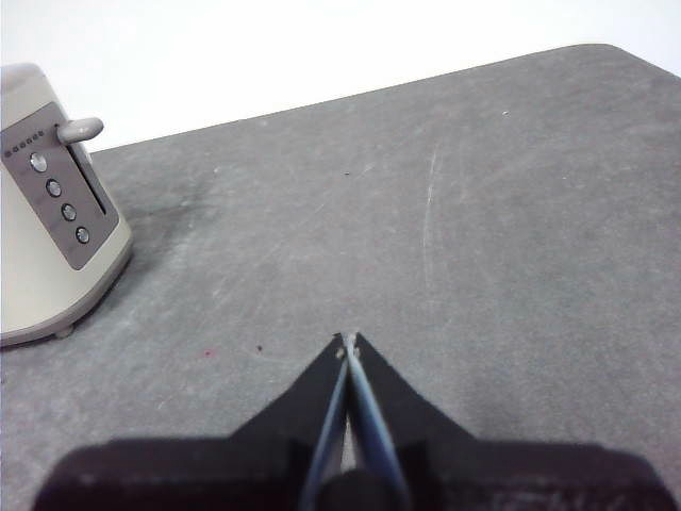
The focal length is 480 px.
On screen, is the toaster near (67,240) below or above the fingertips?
Above.
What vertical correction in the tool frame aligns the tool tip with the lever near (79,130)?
2.8 cm up.
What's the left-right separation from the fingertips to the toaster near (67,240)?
21.1 cm left.
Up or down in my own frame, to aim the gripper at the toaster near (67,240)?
Down.
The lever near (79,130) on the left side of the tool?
Yes.
